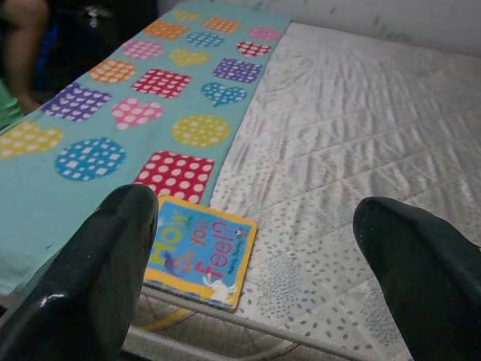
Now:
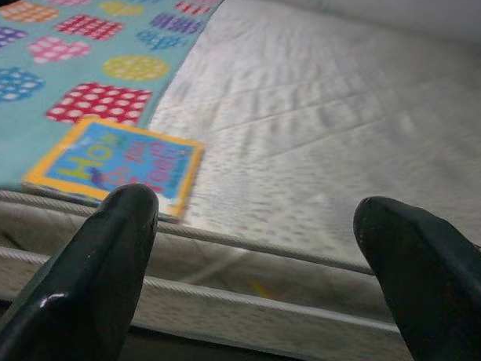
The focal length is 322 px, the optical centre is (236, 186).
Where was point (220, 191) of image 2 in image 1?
[271, 276]
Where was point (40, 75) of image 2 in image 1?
[122, 145]
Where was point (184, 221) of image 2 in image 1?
[238, 310]
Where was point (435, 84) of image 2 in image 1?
out of view
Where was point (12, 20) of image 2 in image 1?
[99, 82]
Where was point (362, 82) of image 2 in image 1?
[420, 136]
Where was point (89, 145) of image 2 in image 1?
[163, 227]
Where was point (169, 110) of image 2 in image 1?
[229, 181]
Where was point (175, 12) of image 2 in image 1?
[236, 55]
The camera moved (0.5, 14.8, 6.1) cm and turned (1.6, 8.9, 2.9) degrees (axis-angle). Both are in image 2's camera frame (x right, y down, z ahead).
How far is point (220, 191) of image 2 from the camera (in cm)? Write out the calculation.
In image 1: (271, 276)
Lens distortion: small
With the camera's turn undone = (271, 276) rotated by (-1.6, -8.9, -2.9) degrees = (226, 285)
Shift in y = 285 − 191 = 94 px
Pixels from centre = 285 − 186 = 99 px
Depth = (focal length × move down − pixels from centre × move ahead) ÷ shift = (322 × 14.8 − 99 × 6.1) ÷ 94 = (4765.6 − 603.9) ÷ 94 = 4161.7 ÷ 94 = 44.3 cm
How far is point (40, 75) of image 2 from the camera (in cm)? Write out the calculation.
In image 1: (122, 145)
Lens distortion: small
With the camera's turn undone = (122, 145) rotated by (-1.6, -8.9, -2.9) degrees = (61, 159)
Shift in y = 159 − 75 = 84 px
Pixels from centre = 159 − 186 = -27 px
Depth = (focal length × move down − pixels from centre × move ahead) ÷ shift = (322 × 14.8 − (-27) × 6.1) ÷ 84 = (4765.6 − (-164.7)) ÷ 84 = 4930.3 ÷ 84 = 58.7 cm
